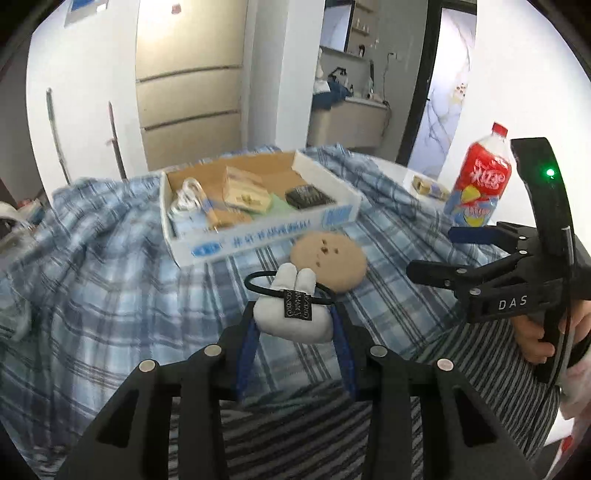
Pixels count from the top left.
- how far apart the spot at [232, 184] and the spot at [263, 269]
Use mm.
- 114 mm
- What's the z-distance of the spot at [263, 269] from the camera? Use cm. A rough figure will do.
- 23 cm
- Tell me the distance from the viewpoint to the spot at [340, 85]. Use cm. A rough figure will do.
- 121 cm
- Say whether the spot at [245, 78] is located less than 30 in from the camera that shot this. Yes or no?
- No
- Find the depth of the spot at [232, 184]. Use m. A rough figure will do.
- 0.26 m
